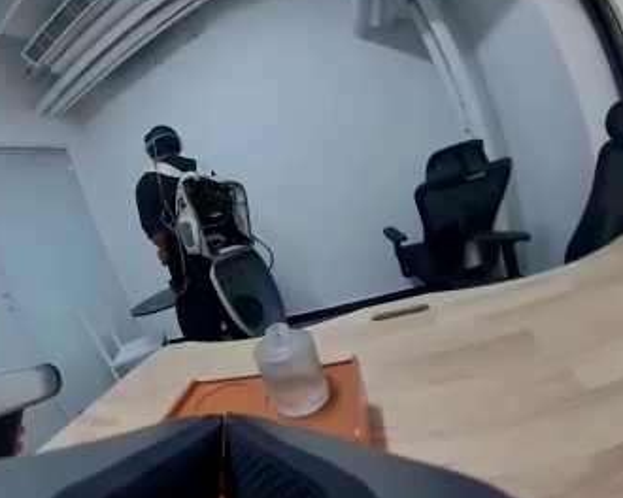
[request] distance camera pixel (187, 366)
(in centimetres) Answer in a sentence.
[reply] Along the camera's viewing axis, pixel (187, 366) is 61.2 cm out.
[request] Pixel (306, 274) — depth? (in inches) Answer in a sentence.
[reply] Along the camera's viewing axis, pixel (306, 274) is 91.8 in out.
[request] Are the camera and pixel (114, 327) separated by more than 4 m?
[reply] No.
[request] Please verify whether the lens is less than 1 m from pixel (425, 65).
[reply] No.
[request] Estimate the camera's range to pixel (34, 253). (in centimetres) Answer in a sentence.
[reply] The camera is separated from pixel (34, 253) by 153.1 cm.
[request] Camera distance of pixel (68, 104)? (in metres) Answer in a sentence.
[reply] The range from the camera to pixel (68, 104) is 1.887 m.
